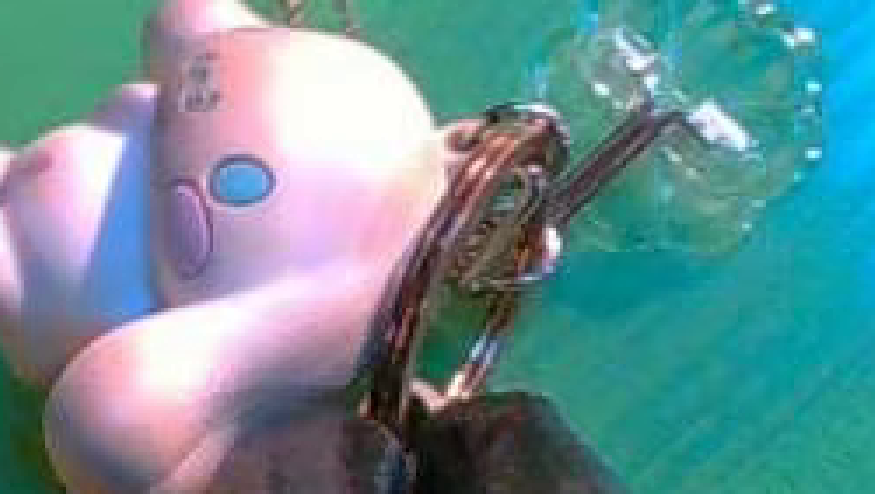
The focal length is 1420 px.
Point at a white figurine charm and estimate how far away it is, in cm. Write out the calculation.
Pixel: (187, 257)
Endpoints: (25, 381), (402, 73)
Size in the image = √((402 - 25)² + (381 - 73)²) = 487 px
Actual size ≈ 3.9 cm
Distance from the camera = focal length × actual size / size in the image = 1420 × 3.9 / 487 = 11.4 cm
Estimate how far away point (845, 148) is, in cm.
11.8
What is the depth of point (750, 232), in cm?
11.8
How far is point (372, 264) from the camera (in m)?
0.106
